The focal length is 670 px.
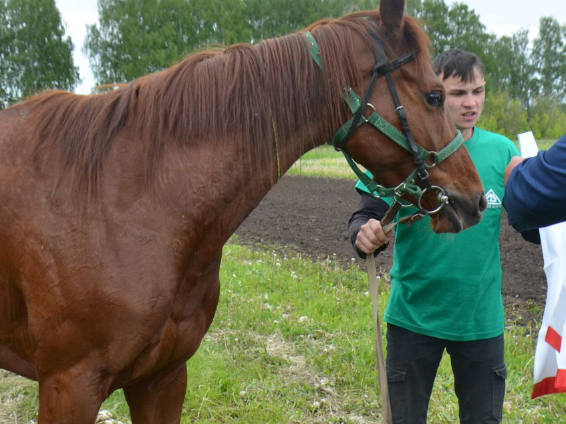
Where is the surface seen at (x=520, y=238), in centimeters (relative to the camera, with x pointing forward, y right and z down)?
(1168, 411, 43)

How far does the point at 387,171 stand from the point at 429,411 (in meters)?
2.94

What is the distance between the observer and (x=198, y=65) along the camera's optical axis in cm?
254

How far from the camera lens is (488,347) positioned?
314 centimetres

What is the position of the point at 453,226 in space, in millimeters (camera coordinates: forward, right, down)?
(2490, 630, 48)

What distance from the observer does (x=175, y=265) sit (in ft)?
8.03

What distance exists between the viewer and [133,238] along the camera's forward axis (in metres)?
2.42

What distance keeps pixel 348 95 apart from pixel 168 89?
0.68 metres

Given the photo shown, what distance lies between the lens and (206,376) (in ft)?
17.7

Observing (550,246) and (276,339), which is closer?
(550,246)

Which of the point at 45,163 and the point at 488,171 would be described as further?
the point at 488,171

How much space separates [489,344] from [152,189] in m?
1.72

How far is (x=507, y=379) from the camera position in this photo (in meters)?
5.31

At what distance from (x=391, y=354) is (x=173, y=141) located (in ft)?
5.14

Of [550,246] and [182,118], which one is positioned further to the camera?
[550,246]

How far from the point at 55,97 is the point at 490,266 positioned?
82.0 inches

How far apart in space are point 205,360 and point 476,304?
3.20 meters

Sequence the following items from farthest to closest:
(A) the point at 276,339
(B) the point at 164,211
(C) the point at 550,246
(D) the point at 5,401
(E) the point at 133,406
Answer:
(A) the point at 276,339 → (D) the point at 5,401 → (C) the point at 550,246 → (E) the point at 133,406 → (B) the point at 164,211

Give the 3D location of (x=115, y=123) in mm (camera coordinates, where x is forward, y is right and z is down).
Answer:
(2556, -634, -339)

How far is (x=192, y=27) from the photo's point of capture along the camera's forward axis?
176ft

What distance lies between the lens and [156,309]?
7.93ft

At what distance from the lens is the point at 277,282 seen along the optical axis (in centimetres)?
859

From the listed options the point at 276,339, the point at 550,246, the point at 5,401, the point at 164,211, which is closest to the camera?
the point at 164,211
